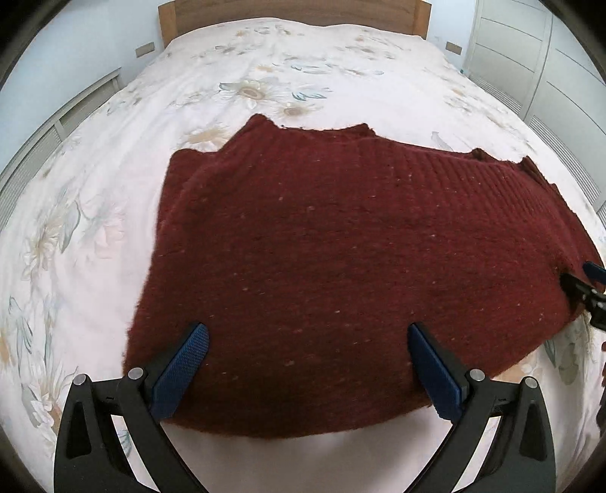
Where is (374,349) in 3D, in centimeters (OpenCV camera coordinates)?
(3.1, 4.2, 9.7)

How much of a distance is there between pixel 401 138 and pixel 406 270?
0.187 metres

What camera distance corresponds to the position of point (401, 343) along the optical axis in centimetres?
9.8

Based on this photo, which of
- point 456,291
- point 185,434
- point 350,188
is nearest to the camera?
point 185,434

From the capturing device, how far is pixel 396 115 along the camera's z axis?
26.5cm

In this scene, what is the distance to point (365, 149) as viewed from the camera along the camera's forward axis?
16.4 cm

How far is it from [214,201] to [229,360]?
0.089m

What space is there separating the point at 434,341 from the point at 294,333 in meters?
0.062

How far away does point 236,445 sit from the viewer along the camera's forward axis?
0.079 meters

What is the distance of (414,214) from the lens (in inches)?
5.23

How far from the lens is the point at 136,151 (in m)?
0.212

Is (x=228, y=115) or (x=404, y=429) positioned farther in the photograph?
(x=228, y=115)

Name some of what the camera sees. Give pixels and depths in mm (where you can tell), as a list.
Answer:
- low white panel (57, 128)
- pale floral duvet (303, 76): 356 mm
- dark red knitted sweater (341, 258): 117 mm

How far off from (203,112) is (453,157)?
317 millimetres

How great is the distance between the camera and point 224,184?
13.5cm

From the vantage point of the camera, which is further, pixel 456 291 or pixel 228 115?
pixel 228 115

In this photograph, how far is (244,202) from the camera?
0.131 meters

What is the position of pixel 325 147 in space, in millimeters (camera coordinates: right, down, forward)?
(14, -82, 163)
